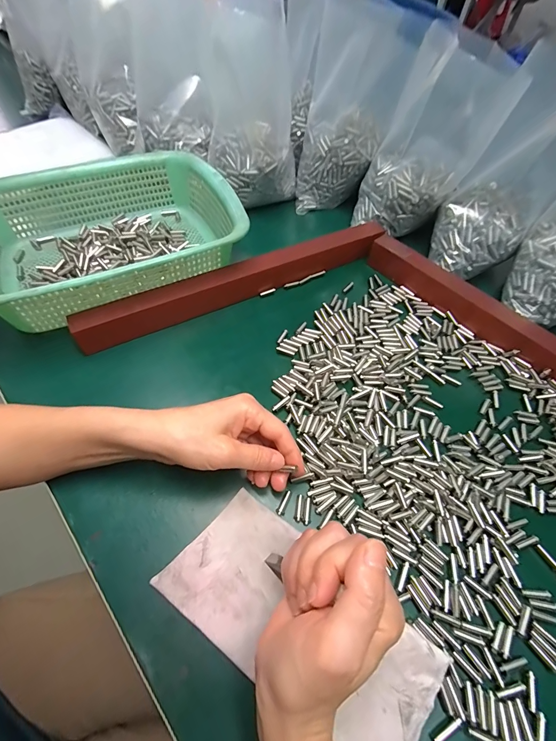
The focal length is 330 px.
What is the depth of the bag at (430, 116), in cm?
43.0
